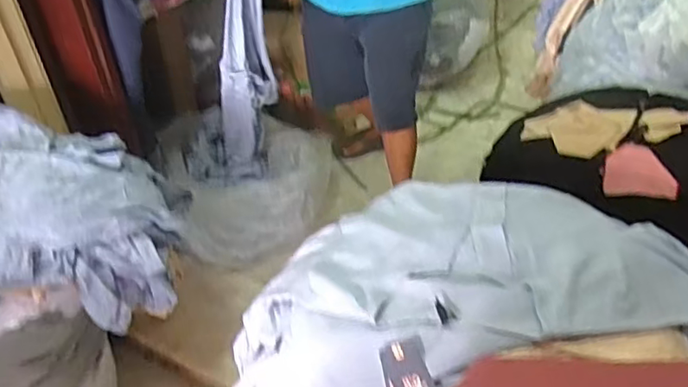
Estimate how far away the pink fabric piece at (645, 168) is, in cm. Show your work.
Edges: (602, 184), (679, 184)
Real size ≈ 12.7 cm
Size in pixels = 679 - 602 = 77 px
Focal length ≈ 590 px
Depth = focal length * real size / size in pixels = 590 * 12.7 / 77 = 97.3 cm
